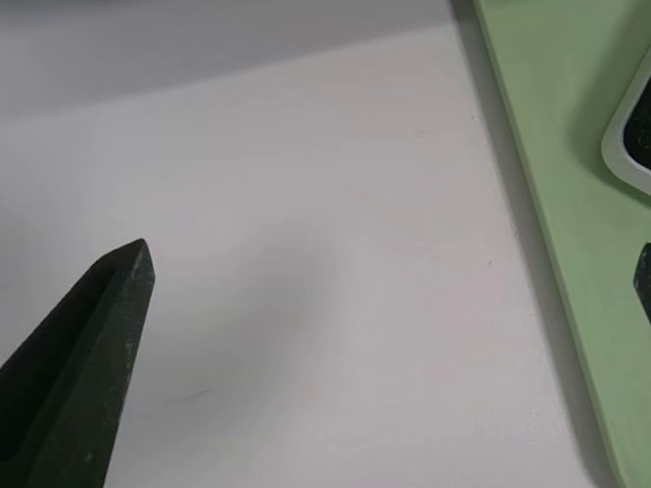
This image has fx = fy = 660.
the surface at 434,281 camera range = 25.9 cm.
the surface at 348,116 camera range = 27.7 cm.
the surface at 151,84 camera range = 28.5 cm.
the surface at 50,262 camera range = 26.7 cm.
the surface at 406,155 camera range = 27.2 cm.
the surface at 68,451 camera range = 8.3 cm.
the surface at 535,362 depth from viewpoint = 25.0 cm.
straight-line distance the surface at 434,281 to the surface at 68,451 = 19.3 cm.
